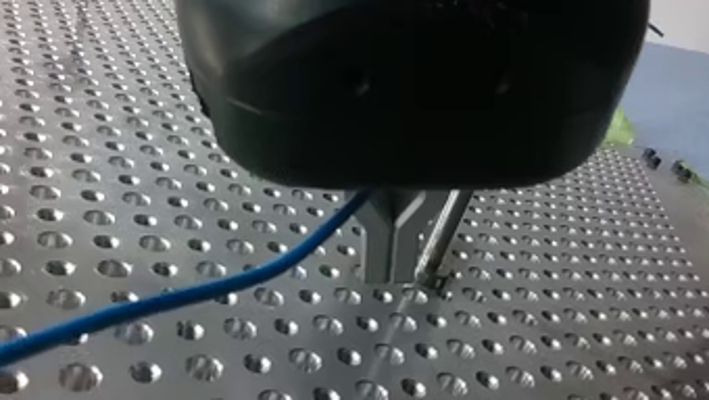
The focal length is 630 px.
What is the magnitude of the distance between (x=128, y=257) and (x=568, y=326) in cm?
16.0

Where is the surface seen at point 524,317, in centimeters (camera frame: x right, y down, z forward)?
(6.4, 4.4, 23.7)

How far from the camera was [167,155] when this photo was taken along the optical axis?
0.26 metres

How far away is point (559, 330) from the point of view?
234 millimetres

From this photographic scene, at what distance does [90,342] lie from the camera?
14.8 cm

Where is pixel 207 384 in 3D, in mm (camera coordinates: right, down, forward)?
(-35, 44, 149)

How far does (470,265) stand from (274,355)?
11.6 cm

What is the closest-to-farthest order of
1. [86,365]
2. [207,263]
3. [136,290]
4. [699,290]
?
[86,365] < [136,290] < [207,263] < [699,290]

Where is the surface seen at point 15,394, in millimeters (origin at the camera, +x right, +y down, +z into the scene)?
(-70, 40, 128)

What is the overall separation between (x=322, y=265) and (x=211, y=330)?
0.06m

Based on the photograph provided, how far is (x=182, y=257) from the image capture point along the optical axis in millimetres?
194

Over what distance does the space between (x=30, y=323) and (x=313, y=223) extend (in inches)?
4.60

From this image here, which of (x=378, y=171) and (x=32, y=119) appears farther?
(x=32, y=119)

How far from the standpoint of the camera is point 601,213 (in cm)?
39.0

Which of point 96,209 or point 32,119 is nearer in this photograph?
point 96,209

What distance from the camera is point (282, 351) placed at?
170mm

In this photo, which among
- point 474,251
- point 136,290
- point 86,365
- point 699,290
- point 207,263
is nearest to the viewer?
point 86,365

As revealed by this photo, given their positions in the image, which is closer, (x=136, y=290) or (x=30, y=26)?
(x=136, y=290)

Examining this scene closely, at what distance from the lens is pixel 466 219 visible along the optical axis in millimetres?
305

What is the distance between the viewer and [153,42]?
39.9 cm

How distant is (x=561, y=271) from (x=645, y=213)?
174 mm

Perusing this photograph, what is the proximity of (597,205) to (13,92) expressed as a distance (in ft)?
1.08

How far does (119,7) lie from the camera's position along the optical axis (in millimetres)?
453
